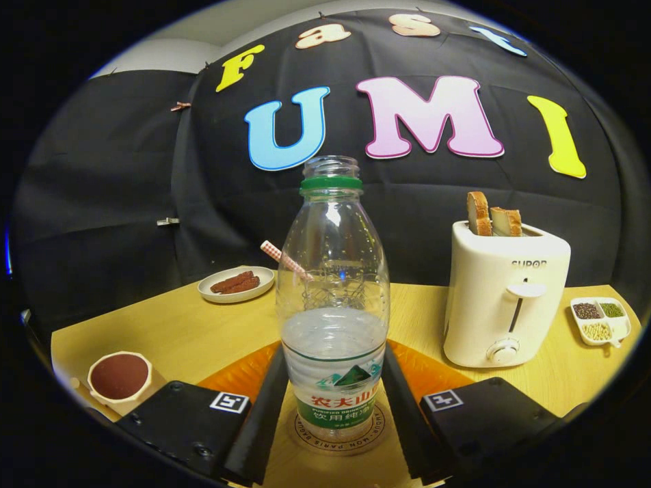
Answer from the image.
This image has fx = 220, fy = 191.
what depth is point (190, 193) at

34.9 inches.

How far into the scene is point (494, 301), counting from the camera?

That's 5.4 inches.

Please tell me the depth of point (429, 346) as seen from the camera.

About 8.4 inches.

